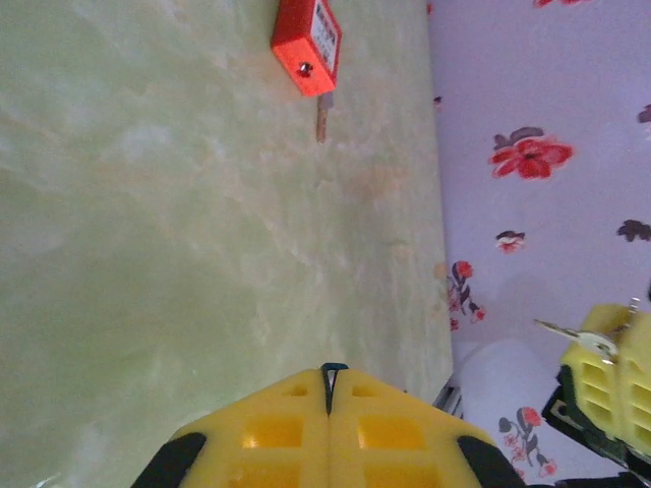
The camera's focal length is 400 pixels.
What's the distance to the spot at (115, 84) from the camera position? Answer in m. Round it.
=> 0.12 m.
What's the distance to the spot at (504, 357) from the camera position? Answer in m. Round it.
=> 0.63 m.
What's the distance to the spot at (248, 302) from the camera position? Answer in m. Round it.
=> 0.17 m.
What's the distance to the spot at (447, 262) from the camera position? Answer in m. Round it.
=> 0.68 m.
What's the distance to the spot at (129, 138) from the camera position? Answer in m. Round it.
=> 0.12 m.
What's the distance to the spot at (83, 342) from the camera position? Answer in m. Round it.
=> 0.11 m.
